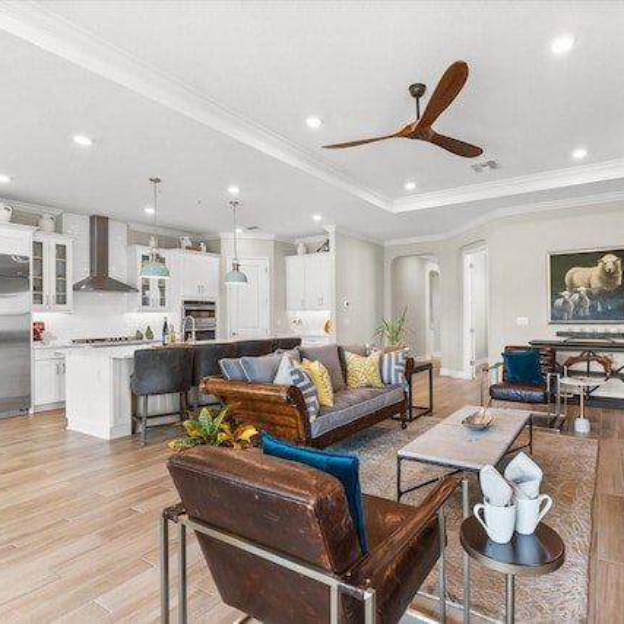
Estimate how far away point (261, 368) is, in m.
3.51
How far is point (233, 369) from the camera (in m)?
3.52
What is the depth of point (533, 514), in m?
1.42
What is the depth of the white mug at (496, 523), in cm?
139.6
